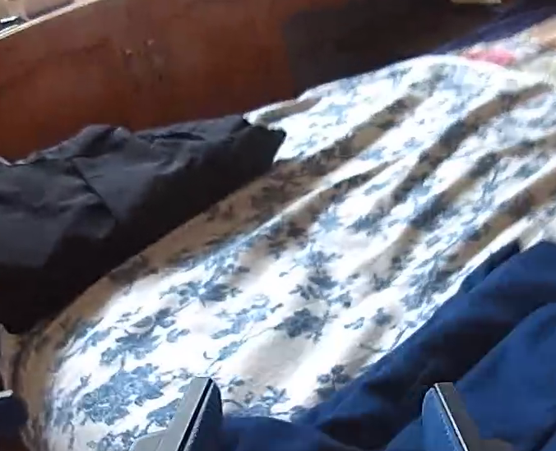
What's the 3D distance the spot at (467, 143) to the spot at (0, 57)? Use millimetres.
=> 860 mm.
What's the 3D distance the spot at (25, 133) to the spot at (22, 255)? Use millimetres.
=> 639 mm.
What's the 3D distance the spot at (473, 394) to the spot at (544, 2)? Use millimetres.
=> 1317 mm.
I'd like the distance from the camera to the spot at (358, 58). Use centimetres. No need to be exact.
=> 143 cm.
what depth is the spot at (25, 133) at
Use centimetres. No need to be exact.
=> 94 cm.
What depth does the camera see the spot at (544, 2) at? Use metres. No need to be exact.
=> 1.15 m.
